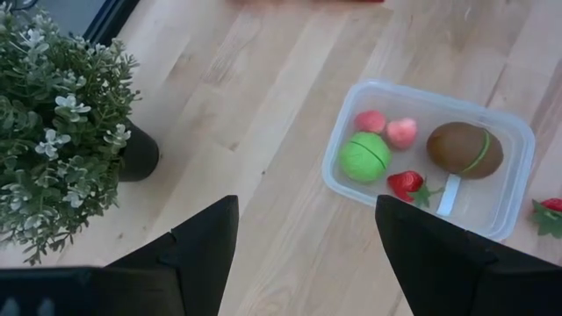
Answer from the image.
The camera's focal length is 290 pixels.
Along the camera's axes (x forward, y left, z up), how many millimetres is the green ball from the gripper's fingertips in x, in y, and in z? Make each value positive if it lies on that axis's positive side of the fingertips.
(175, -72, 23)

